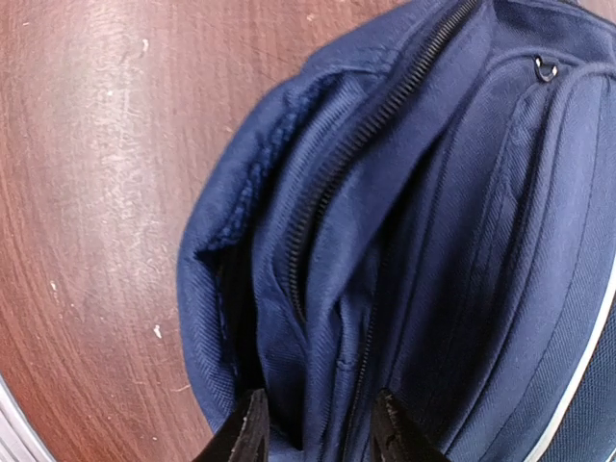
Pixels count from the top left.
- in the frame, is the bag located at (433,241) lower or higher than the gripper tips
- higher
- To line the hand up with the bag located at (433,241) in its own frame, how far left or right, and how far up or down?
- right by 1.4 inches, up by 1.8 inches
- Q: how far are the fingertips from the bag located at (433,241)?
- 2.4 inches
